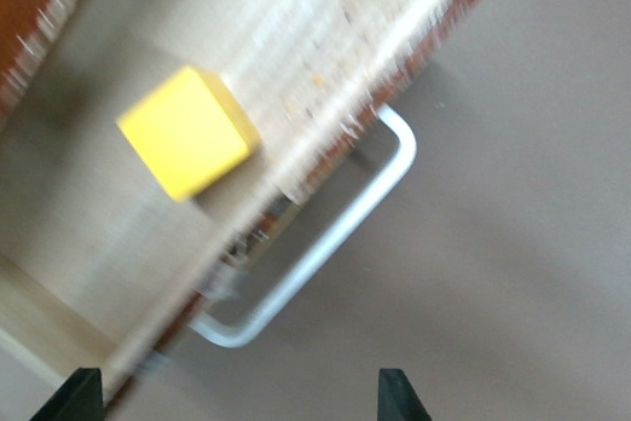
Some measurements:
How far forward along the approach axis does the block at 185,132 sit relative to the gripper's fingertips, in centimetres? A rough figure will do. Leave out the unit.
8

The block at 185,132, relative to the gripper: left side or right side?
left

